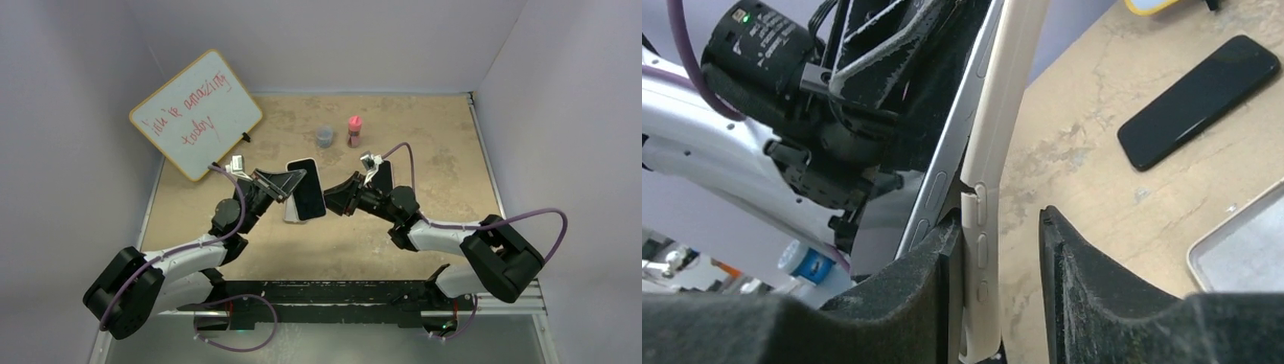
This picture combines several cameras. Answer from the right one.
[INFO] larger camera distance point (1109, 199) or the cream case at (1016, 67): point (1109, 199)
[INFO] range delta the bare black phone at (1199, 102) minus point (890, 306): 30.7 cm
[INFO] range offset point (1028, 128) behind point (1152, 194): 23.1 cm
